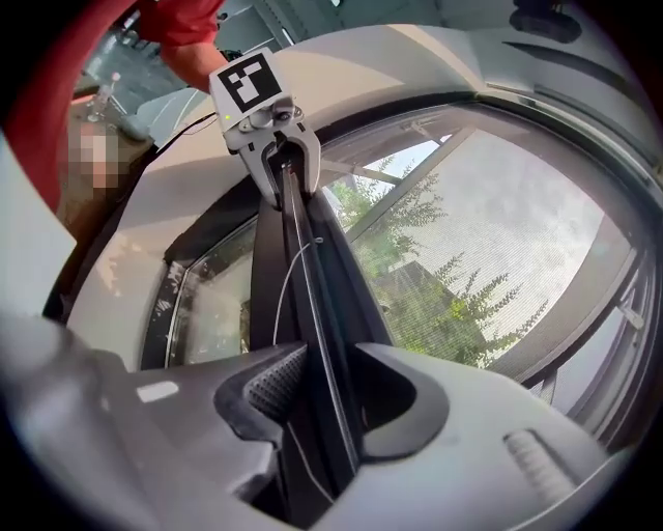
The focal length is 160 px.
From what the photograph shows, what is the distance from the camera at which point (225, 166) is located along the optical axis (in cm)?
34.5

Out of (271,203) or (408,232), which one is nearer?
(271,203)

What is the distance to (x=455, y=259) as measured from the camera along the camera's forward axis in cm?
36.5

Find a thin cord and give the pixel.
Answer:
(283, 290)

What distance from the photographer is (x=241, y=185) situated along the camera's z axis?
402 millimetres

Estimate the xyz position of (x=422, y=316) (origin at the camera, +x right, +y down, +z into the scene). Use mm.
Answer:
(255, 143, 390)

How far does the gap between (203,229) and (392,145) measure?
701 mm

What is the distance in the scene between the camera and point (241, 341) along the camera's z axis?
425 millimetres

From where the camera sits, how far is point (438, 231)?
0.414 m

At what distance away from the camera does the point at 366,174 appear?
18.61 inches

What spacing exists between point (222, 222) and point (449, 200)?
751mm

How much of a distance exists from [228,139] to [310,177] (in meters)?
0.120

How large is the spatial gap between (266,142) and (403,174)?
20.50 inches

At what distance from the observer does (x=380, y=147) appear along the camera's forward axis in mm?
422

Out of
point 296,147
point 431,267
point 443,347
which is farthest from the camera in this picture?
point 431,267

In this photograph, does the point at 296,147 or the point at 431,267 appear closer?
the point at 296,147

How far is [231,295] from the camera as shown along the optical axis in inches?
22.24

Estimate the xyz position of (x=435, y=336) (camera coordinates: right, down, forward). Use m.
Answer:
(0.279, 0.188, 0.351)
